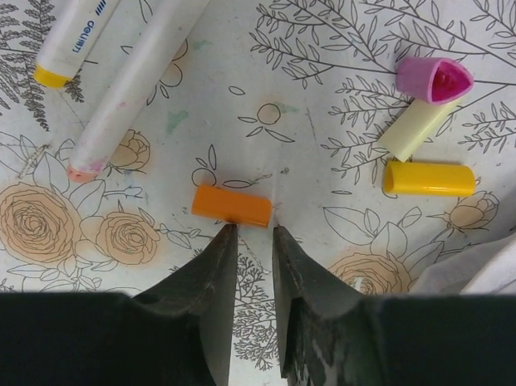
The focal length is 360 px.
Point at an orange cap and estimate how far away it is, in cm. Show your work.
Location: (232, 205)
Opposite edges: (194, 198), (271, 215)
Size in pixels = sqrt((271 - 194)^2 + (215 - 198)^2) = 79 px
True size: about 3.2 cm
Depth = focal length * true size / size in pixels = 360 * 3.2 / 79 = 14.6 cm
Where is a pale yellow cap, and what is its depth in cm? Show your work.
Location: (416, 127)
Opposite edges: (406, 108), (431, 132)
Size in pixels = sqrt((431 - 406)^2 + (132 - 108)^2) = 35 px
True size: about 1.2 cm
Depth = focal length * true size / size in pixels = 360 * 1.2 / 35 = 12.3 cm
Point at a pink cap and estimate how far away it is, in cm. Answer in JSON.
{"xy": [436, 78], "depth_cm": 10.4}
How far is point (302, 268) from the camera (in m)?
0.10
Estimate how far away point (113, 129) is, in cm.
13.0
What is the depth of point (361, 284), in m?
0.16
